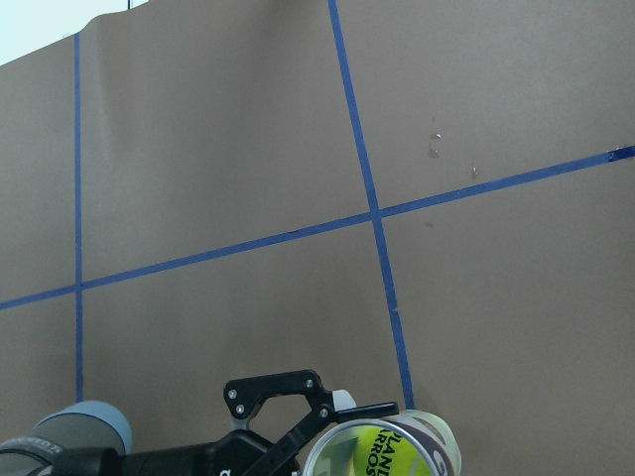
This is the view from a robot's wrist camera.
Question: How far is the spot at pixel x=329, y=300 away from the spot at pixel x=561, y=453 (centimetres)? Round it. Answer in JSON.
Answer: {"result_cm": 26}

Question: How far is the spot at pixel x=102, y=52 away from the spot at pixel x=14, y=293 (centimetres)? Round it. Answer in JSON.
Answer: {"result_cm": 37}

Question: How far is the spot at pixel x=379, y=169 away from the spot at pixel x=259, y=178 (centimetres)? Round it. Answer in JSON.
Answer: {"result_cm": 15}

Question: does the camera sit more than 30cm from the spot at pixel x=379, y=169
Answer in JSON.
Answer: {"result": true}

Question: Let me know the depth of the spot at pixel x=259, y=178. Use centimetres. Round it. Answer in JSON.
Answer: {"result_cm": 56}

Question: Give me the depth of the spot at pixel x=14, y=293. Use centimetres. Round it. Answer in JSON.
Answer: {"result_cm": 63}

